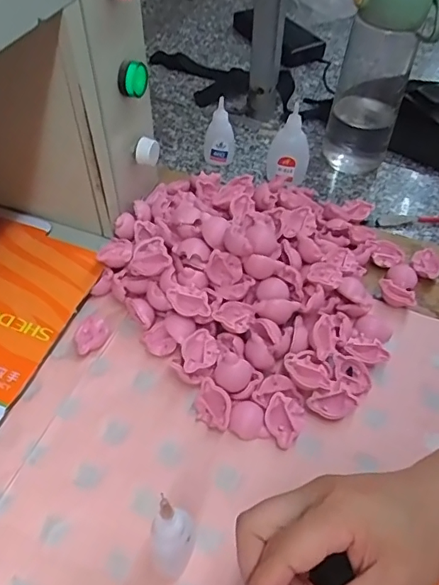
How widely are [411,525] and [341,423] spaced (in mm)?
133

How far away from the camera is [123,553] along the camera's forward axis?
1.071 feet

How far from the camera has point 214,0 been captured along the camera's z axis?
833 millimetres

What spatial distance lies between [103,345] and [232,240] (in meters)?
0.13

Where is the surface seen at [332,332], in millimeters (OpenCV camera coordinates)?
(91, 32, 408)

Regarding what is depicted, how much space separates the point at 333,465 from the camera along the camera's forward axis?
0.36 metres

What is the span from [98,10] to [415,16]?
28.0 centimetres

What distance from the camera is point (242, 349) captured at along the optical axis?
39.8cm

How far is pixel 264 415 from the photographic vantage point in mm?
376

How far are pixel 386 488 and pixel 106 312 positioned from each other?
27.0 centimetres

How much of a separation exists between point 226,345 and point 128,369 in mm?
81

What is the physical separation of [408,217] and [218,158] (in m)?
0.22

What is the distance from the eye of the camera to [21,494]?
1.128ft

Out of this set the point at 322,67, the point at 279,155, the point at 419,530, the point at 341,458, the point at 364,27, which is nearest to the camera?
the point at 419,530

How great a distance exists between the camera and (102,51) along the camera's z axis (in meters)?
0.38

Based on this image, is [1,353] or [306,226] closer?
[1,353]

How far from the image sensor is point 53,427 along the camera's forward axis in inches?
14.83

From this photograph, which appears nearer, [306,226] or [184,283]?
[184,283]

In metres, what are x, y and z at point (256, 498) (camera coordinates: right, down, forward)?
(0.025, 0.142, 0.349)

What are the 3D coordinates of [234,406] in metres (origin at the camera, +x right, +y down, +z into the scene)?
(0.011, 0.086, 0.382)

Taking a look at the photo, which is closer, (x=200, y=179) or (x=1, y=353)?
(x=1, y=353)

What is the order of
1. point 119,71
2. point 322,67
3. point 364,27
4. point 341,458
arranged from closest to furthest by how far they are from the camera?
1. point 341,458
2. point 119,71
3. point 364,27
4. point 322,67

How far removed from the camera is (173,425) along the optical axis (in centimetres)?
38.3
